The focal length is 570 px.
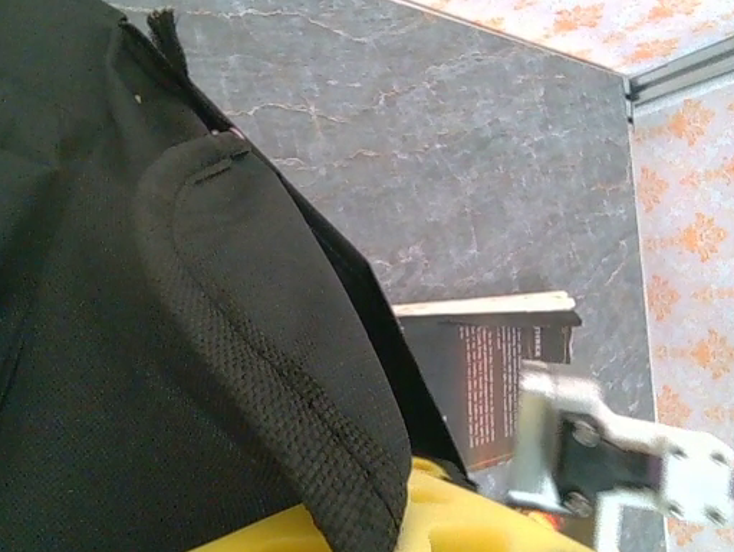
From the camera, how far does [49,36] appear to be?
266mm

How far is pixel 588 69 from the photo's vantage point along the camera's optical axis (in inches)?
24.82

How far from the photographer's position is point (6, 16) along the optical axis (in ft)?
0.84

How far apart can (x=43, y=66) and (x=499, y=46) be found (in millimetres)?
415

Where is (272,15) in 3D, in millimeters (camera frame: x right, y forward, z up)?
(-68, 409, 187)

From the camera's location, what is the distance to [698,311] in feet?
2.23

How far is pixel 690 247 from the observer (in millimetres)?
687

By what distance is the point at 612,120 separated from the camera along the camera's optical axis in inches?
25.49

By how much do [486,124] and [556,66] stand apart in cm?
14.1

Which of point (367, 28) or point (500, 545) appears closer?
point (500, 545)

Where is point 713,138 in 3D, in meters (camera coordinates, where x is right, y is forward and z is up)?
(0.411, 0.665, 0.163)

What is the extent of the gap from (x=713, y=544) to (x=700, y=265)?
336 millimetres

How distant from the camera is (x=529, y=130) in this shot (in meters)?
0.56

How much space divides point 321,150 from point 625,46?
1.355 ft

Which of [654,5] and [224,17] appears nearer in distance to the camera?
[224,17]

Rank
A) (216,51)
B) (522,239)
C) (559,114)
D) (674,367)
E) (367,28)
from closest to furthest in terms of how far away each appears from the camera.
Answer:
(216,51), (367,28), (522,239), (559,114), (674,367)

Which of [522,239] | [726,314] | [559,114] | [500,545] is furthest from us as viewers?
[726,314]

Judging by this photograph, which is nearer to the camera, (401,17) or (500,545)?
(500,545)

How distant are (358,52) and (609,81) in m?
0.36

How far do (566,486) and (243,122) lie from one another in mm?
317

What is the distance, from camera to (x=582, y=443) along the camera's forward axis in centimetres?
15.3

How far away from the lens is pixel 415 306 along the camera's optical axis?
0.44 m

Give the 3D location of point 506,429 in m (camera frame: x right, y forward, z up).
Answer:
(0.122, 0.488, -0.133)
